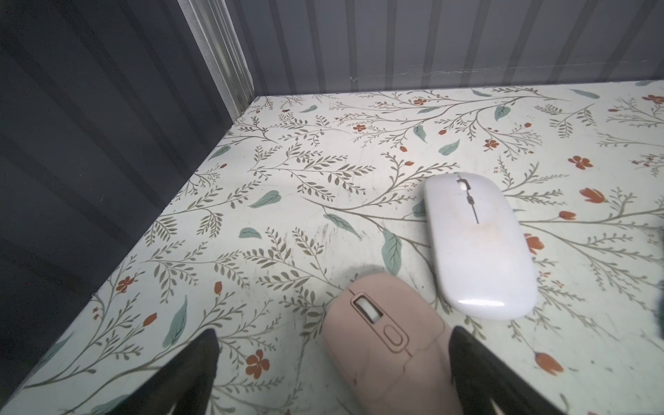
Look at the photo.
Q: What's the physical length of the white mouse at pixel (477, 243)?
A: Approximately 10.2 cm.
Q: Distance, the pink mouse at pixel (387, 345) to the white mouse at pixel (477, 243)?
A: That's roughly 8.6 cm.
Q: Measured side to side, is the white mouse at pixel (477, 243) larger than 10 cm? Write 1 for yes and 0 for no.
A: 0
